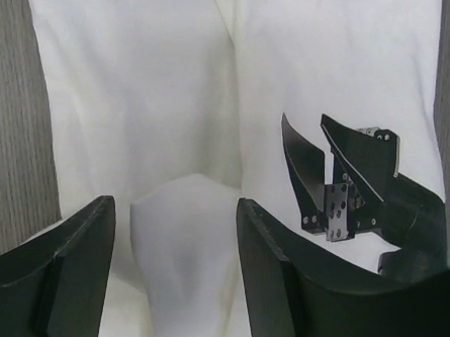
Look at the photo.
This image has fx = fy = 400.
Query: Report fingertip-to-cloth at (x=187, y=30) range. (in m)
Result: 0.095
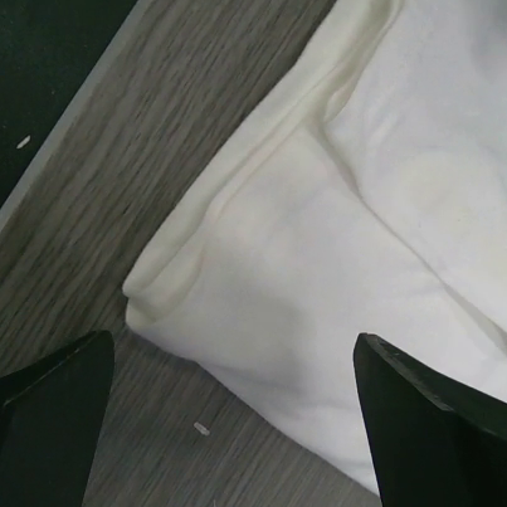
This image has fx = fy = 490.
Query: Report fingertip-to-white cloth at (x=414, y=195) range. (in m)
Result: 0.098
